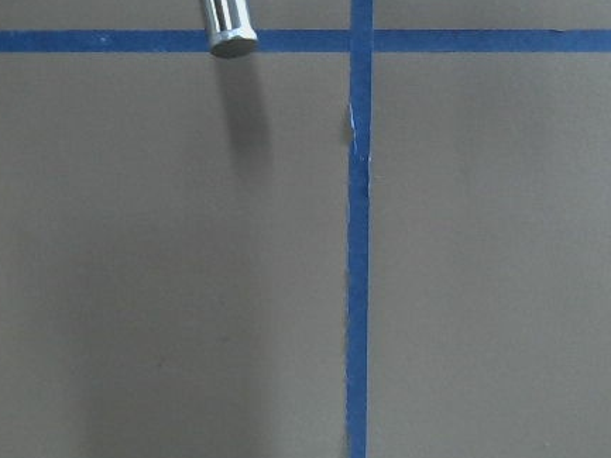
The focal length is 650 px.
Prompt: Estimate the real-world distance between the spot at pixel <284, 302> and the spot at pixel <103, 10>. (Unit: m) Round it.
Response: 0.16

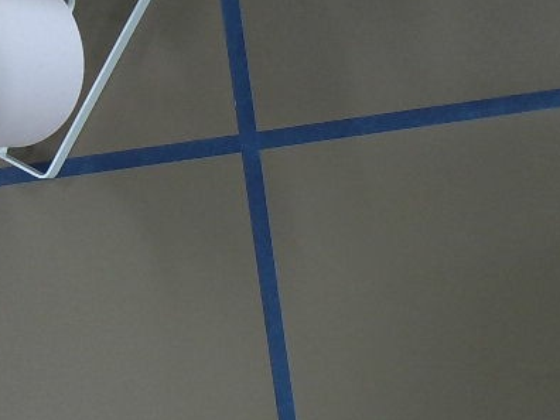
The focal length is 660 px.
Prompt: Estimate the real-world distance between the spot at pixel <536, 71> and the spot at pixel <161, 190>. (Unit: m) Round it.
Response: 0.21

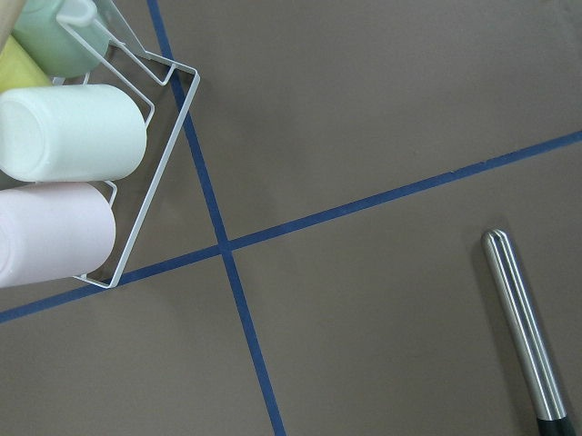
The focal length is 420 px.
Prompt: Estimate the real-world distance between the spot at pixel <426, 191> and the spot at pixel <324, 143>. (Unit: m) Round it.
Response: 0.11

